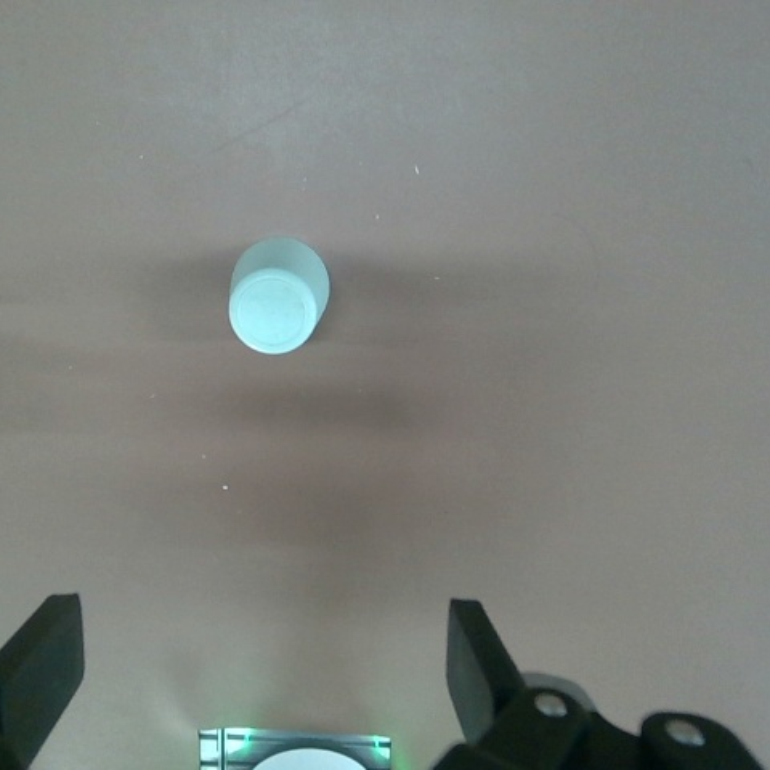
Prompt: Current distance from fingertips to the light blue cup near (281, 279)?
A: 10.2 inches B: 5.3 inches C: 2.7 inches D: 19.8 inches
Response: A

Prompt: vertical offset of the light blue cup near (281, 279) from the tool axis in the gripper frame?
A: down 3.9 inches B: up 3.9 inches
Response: B

